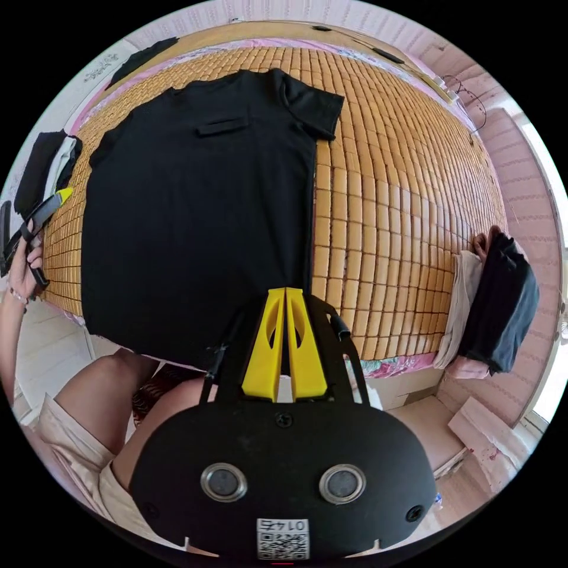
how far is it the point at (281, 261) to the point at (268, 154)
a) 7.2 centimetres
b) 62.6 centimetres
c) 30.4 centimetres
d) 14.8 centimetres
d) 14.8 centimetres
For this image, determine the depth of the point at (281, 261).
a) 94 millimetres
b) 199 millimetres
b) 199 millimetres
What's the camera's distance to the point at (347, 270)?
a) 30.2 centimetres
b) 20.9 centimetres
b) 20.9 centimetres
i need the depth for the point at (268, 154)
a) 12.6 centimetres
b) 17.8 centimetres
b) 17.8 centimetres
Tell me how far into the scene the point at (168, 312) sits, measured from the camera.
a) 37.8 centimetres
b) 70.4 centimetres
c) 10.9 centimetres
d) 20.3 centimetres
d) 20.3 centimetres
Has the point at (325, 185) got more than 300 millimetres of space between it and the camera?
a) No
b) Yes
a) No
